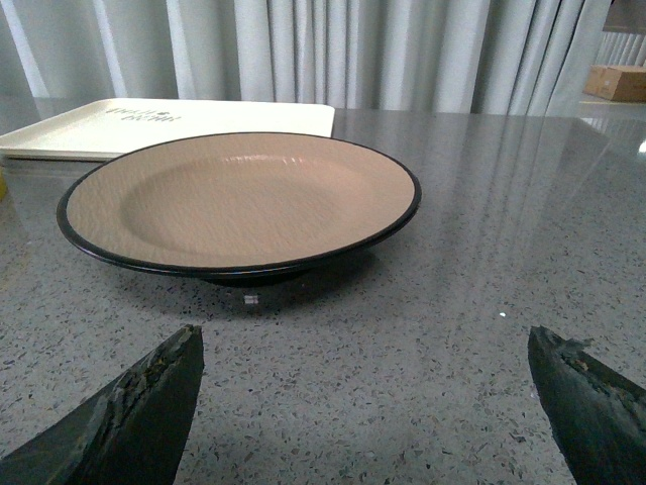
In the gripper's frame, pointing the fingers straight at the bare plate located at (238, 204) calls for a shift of 0.072 m to the left and 0.053 m down.
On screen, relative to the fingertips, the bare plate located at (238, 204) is higher.
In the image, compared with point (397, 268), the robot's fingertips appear lower.
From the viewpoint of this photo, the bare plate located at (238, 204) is 0.299 m away.
